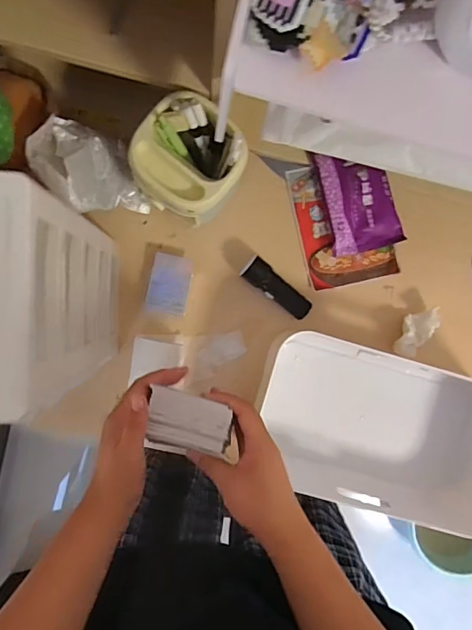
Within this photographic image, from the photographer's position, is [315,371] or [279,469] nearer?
[279,469]

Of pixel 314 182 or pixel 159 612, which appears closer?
pixel 159 612

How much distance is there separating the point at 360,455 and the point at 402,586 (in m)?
1.021

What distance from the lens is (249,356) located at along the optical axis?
57.3 cm

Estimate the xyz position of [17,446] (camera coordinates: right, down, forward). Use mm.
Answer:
(-588, 354, 1248)

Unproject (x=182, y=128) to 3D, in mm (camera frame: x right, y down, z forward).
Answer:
(-54, -190, 473)

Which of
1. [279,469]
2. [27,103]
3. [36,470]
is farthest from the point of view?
[36,470]

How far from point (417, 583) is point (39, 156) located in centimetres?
147.8

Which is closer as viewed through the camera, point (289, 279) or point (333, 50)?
point (333, 50)

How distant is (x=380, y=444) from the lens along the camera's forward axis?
594 mm

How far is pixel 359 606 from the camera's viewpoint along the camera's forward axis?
35.4 cm

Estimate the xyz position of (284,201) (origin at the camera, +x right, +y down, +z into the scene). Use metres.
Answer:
(0.062, -0.144, 0.588)

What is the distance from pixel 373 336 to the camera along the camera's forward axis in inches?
23.42

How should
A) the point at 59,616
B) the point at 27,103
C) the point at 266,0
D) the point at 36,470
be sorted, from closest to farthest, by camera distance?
the point at 266,0 → the point at 59,616 → the point at 27,103 → the point at 36,470

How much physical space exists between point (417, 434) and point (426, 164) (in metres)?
0.350

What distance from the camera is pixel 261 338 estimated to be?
571 millimetres

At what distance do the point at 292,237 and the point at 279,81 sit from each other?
11.36 inches

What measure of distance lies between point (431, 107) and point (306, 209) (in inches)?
9.70

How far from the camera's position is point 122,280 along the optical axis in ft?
1.868

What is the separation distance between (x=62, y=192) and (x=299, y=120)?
235 mm

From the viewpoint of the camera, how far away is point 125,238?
22.45 inches

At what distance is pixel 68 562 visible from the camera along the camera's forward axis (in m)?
0.351

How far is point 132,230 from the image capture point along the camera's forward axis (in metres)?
0.571
